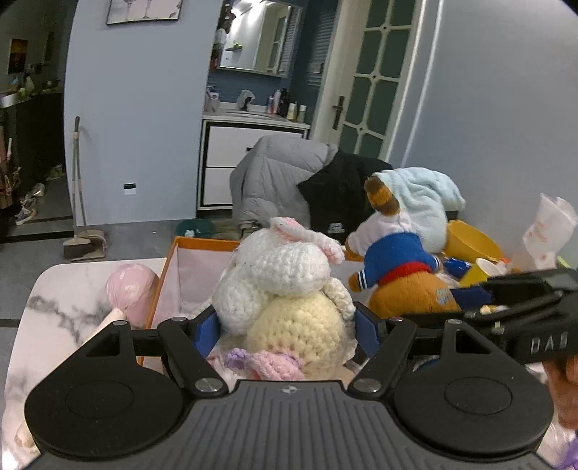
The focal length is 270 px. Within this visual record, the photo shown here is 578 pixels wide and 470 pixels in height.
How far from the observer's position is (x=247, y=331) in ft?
0.378

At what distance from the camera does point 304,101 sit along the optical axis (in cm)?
188.1

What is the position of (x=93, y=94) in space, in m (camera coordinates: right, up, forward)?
(-1.121, 0.845, 1.063)

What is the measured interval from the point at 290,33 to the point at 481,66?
1.871 metres

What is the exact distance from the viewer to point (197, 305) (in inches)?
14.38

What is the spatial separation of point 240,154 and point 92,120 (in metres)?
1.032

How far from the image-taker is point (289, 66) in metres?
1.966

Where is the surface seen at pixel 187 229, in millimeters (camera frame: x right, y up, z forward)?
(-684, 90, 1739)

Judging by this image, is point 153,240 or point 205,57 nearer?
point 205,57

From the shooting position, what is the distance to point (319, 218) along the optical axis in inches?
34.18

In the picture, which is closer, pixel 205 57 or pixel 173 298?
pixel 173 298

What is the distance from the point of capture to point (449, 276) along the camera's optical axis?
571 mm

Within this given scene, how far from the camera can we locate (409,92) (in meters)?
1.029

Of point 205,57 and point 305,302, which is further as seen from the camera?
point 205,57

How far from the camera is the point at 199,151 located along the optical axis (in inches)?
62.95

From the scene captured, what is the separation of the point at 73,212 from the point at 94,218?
0.201m

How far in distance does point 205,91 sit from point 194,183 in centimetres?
61.5
